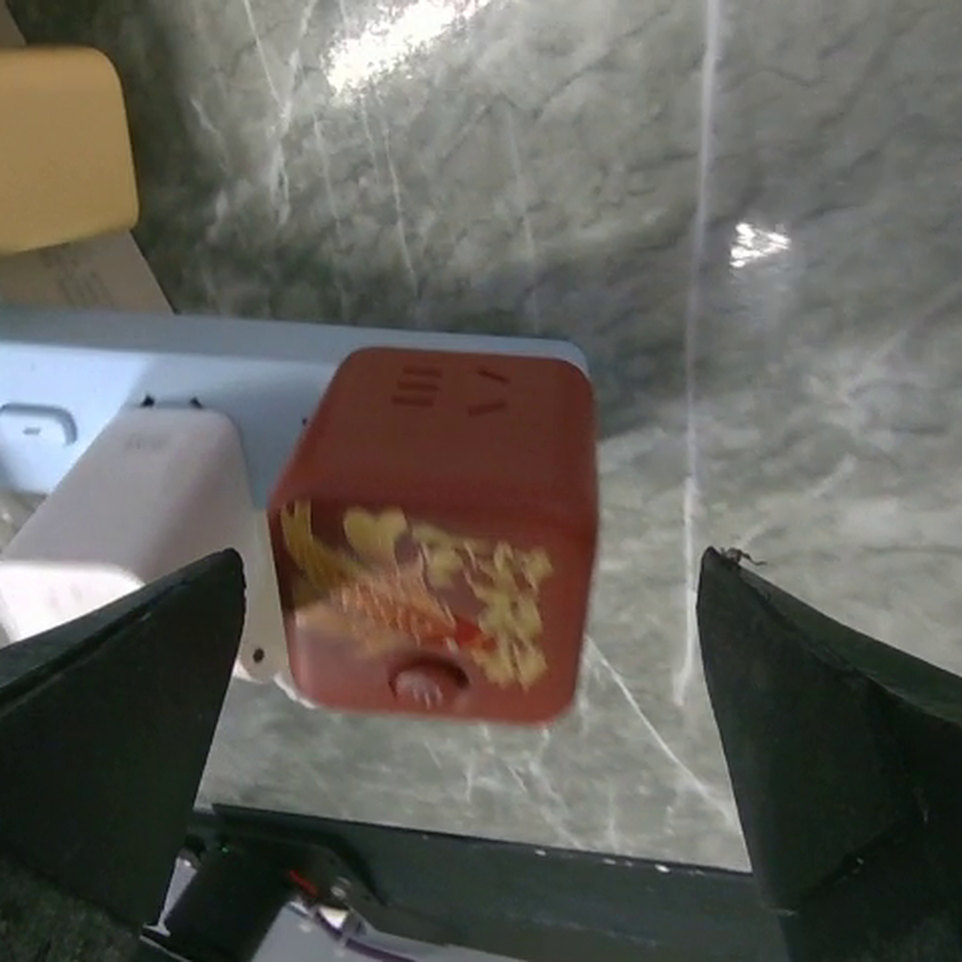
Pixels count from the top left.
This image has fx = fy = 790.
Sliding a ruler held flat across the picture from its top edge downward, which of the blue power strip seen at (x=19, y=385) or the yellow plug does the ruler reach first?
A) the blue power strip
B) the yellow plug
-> B)
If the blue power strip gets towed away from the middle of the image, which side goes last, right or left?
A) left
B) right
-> B)
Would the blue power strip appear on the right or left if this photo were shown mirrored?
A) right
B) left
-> A)
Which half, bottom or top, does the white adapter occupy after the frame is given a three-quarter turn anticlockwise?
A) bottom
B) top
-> B)
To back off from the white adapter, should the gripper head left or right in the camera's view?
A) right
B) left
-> A)
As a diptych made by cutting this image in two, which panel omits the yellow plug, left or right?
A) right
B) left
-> A)
